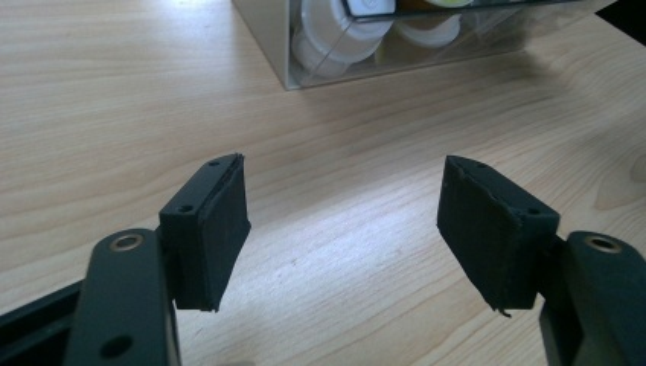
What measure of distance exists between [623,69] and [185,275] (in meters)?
0.466

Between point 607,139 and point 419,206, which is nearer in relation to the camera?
point 419,206

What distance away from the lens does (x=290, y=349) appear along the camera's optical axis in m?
0.140

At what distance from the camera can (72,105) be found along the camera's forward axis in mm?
191

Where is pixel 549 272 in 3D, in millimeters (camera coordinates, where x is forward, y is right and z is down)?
(70, 48, 19)

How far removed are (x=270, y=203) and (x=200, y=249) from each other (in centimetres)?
10.8

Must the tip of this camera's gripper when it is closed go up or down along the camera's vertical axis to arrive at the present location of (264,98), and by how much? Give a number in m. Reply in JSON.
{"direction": "up", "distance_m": 0.053}

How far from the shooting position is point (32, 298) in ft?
0.438

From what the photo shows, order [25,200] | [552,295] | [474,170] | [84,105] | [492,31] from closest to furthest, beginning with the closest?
[552,295], [474,170], [25,200], [84,105], [492,31]

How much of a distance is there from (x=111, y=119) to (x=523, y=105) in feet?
0.992

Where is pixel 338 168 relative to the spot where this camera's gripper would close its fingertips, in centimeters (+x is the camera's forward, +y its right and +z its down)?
(9.2, 0.5, -0.4)

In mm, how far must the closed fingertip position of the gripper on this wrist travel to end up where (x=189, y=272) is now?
55

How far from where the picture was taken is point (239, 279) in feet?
0.501

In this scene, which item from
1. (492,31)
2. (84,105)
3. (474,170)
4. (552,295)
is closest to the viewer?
(552,295)

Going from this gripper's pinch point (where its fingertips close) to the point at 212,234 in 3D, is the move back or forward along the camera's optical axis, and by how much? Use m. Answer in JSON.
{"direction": "back", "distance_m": 0.033}

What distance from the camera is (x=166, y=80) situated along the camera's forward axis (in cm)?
21.6

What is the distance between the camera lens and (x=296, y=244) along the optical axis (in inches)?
6.60

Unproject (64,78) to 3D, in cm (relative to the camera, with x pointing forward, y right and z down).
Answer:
(20.1, -15.9, -6.4)

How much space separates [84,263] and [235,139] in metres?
0.097

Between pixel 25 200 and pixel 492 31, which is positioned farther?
pixel 492 31

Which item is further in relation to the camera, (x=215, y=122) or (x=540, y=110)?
(x=540, y=110)

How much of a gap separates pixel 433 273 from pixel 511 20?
195 millimetres

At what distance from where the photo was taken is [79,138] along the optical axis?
18.0 cm

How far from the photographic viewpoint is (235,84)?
0.740 feet

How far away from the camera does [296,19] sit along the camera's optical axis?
197 millimetres

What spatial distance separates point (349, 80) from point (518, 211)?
0.198 metres

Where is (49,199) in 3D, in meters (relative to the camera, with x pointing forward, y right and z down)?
(0.158, -0.132, 0.008)
